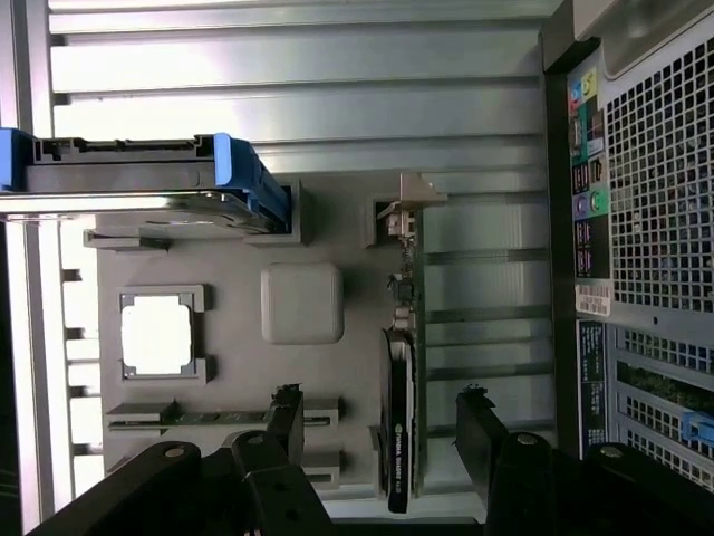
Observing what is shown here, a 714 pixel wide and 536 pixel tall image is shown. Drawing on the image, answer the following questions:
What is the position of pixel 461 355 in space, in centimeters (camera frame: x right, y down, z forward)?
(7.2, 5.6, 30.0)

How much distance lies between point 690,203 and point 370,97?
0.195 m

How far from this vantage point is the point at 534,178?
0.975 feet

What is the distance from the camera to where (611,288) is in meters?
0.246

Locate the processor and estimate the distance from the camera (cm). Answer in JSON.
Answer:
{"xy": [155, 336], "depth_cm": 27.7}

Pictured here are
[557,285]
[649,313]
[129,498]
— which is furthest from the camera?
[557,285]

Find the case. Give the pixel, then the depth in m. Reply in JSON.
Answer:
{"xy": [658, 168], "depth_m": 0.206}

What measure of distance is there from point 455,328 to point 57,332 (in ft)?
0.895

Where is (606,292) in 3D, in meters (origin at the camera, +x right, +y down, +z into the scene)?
(0.144, 0.011, 0.251)

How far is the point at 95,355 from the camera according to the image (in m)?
0.299

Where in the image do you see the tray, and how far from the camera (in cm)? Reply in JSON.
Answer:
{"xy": [300, 241], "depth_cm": 25.6}

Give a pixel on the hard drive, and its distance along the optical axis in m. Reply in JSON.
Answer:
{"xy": [134, 179], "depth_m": 0.144}

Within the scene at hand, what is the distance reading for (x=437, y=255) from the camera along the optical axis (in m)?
0.299

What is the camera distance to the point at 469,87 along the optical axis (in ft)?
0.974

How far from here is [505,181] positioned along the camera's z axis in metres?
0.298

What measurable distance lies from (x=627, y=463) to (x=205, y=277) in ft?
0.843

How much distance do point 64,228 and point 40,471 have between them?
6.62 inches

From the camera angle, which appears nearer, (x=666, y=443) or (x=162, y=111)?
(x=666, y=443)

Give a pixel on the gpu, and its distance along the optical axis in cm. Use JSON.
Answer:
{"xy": [399, 414], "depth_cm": 22.0}

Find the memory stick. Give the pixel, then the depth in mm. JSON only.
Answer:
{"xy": [213, 419], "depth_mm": 277}

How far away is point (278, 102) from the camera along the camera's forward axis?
0.298 metres

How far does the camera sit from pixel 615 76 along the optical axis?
9.22 inches

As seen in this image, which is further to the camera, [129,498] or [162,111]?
[162,111]
